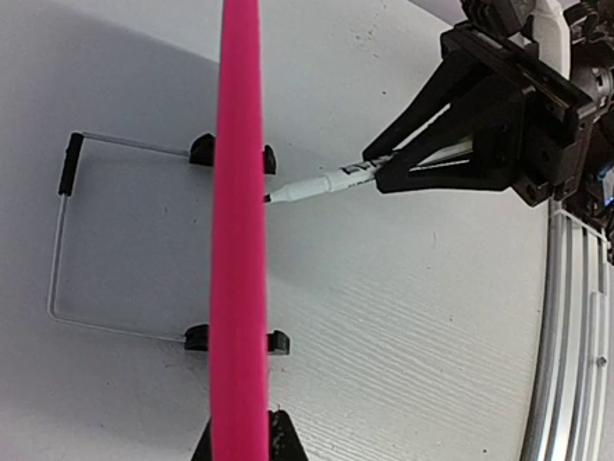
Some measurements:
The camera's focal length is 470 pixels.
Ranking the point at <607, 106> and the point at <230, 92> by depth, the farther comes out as the point at <607, 106>.
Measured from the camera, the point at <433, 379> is 38.0 centimetres away.
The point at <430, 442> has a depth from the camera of 35.4 centimetres.
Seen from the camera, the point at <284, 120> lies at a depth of 44.5 centimetres.
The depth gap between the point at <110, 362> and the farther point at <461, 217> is 17.1 centimetres.
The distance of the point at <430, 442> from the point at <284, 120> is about 31.7 centimetres.
